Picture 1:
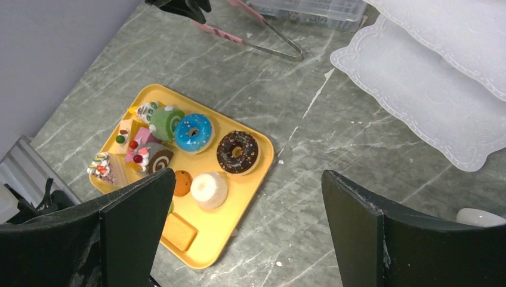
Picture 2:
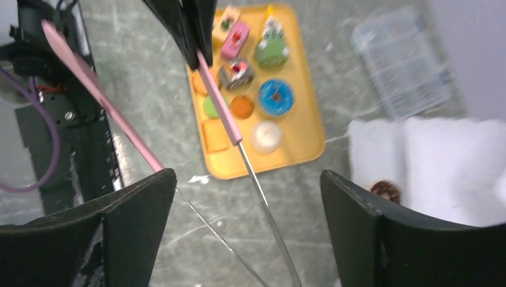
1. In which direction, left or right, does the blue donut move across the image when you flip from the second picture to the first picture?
left
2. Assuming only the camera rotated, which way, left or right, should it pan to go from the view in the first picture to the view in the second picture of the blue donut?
left
